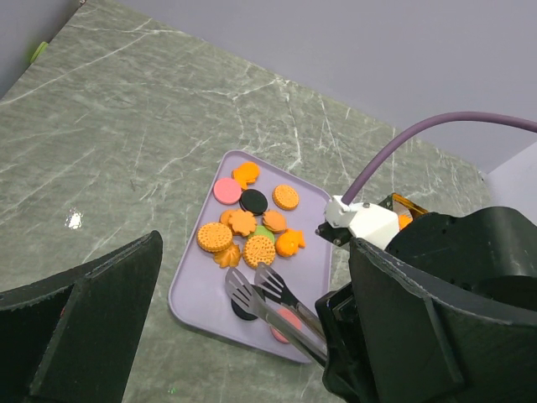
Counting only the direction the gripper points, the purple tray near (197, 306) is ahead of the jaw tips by 7.8 cm.
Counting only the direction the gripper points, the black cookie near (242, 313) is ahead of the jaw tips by 7.7 cm.
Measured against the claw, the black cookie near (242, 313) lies left.
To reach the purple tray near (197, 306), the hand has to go left.
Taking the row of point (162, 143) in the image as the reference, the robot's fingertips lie below it.
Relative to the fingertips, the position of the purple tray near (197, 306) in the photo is lower.
